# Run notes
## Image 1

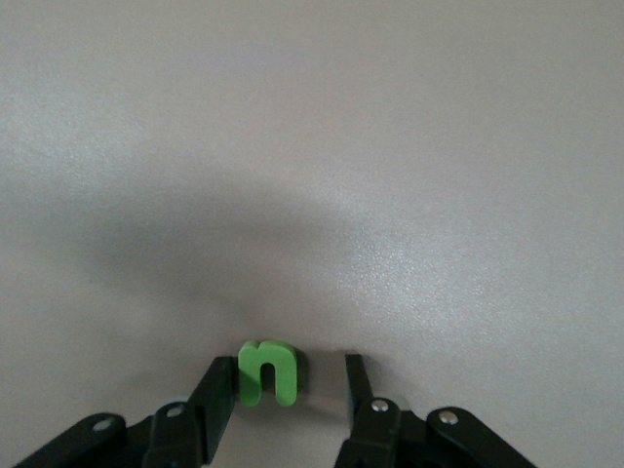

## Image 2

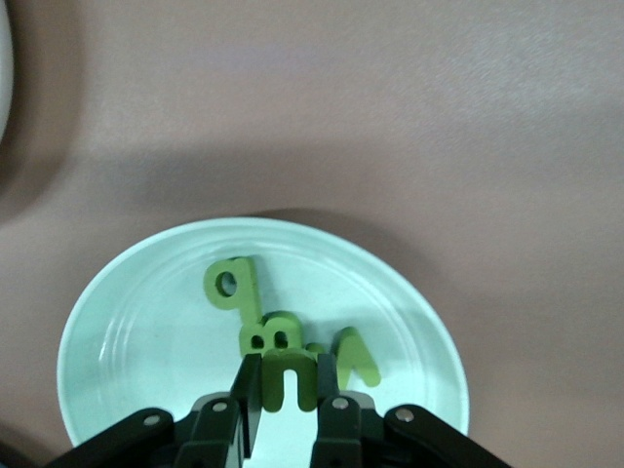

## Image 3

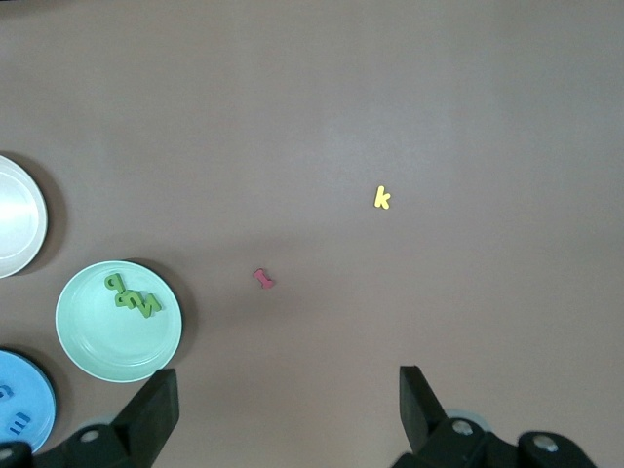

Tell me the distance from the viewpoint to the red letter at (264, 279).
60.4 cm
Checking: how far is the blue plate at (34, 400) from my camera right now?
61.8 cm
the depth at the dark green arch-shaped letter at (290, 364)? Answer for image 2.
15.0 cm
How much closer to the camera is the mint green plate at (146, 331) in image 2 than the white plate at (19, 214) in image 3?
38.9 cm
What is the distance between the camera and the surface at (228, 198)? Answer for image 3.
59.8 cm
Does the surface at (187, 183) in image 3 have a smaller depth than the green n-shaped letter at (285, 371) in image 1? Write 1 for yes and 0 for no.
0
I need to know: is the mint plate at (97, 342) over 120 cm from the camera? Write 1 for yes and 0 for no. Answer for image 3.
0
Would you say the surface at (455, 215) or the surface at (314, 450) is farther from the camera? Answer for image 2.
the surface at (455, 215)
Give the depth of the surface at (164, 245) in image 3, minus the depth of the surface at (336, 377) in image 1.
44.9 cm
